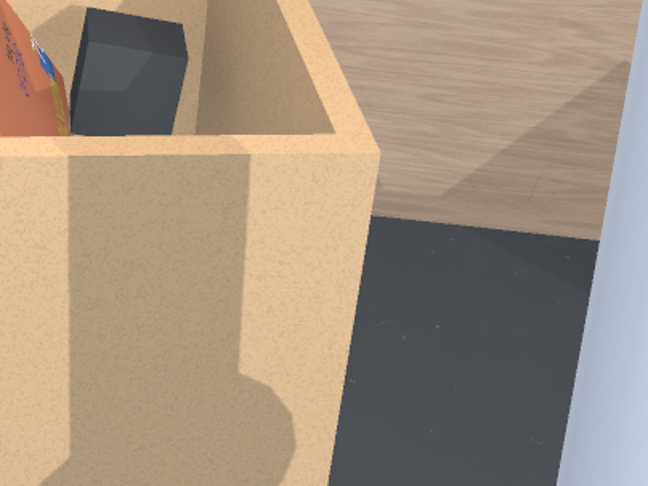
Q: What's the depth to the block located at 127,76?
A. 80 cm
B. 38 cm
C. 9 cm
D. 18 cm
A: A
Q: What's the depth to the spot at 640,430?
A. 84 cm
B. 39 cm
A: B
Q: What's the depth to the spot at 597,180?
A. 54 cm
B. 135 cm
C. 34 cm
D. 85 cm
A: B
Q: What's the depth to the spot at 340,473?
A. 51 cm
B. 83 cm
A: B
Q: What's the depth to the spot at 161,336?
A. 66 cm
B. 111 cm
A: A
